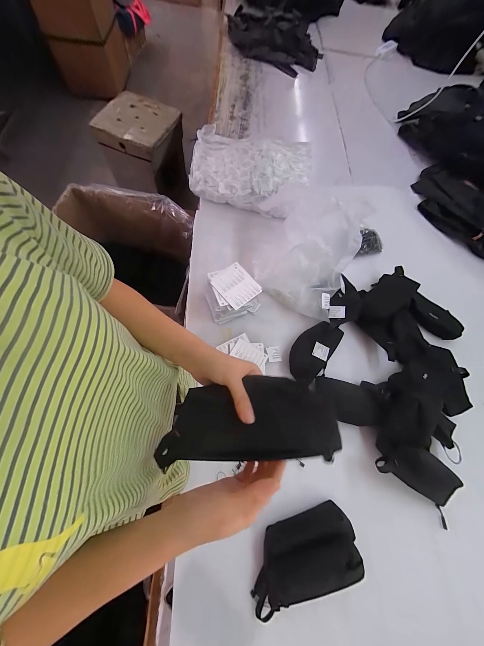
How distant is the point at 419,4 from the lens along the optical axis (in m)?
1.298

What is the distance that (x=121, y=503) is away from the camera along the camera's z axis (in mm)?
232

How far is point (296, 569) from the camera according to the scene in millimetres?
449

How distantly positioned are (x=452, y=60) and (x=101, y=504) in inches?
94.18

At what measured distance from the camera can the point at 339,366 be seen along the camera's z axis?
619mm

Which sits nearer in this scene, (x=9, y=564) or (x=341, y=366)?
(x=9, y=564)

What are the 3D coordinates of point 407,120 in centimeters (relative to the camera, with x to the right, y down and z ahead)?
(78.2, -95.5, 108.7)

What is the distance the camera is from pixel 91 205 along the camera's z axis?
101.5 cm

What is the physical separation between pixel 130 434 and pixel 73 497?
0.254ft

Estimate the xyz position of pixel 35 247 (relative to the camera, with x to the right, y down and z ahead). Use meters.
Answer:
(-0.183, -0.067, 0.205)

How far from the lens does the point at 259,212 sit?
798 mm

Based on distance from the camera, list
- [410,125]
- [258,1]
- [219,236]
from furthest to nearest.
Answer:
[258,1] > [410,125] > [219,236]

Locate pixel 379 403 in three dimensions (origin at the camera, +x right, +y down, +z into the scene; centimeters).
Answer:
(33.0, 19.2, 55.3)

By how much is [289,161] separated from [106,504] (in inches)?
38.41

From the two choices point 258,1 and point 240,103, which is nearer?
point 240,103

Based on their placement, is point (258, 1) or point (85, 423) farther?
point (258, 1)

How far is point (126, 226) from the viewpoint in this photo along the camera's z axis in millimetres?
1101

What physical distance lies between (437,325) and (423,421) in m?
0.362

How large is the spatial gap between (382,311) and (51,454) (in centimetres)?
72.2

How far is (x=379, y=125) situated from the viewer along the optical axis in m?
1.188

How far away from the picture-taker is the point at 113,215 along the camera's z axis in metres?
1.059

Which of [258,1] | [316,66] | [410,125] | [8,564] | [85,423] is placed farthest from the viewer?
[258,1]

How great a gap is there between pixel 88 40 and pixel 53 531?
2950 mm
